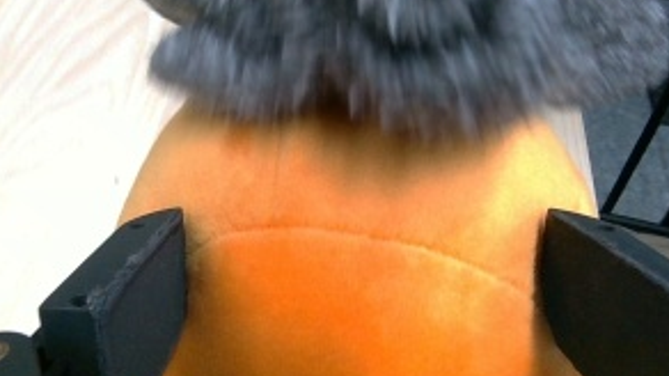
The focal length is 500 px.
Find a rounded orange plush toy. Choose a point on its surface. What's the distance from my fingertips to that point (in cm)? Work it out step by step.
Where the fingertips would meet: at (360, 239), depth ≈ 11.4 cm
Rounded orange plush toy: at (370, 53), depth ≈ 7.8 cm
Ahead = object depth − fingertip depth = 7.8 − 11.4 = -3.6 cm
Right of the fingertips ≈ -0.2 cm
Down from the fingertips ≈ -3.1 cm
Total distance = √(ahead² + right² + down²) = √((-3.6)² + (-0.2)² + (-3.1)²) = 4.8 cm
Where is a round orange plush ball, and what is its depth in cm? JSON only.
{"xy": [370, 365], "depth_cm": 8.0}
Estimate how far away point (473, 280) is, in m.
0.08
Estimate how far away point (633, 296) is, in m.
0.07
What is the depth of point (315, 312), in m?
0.08
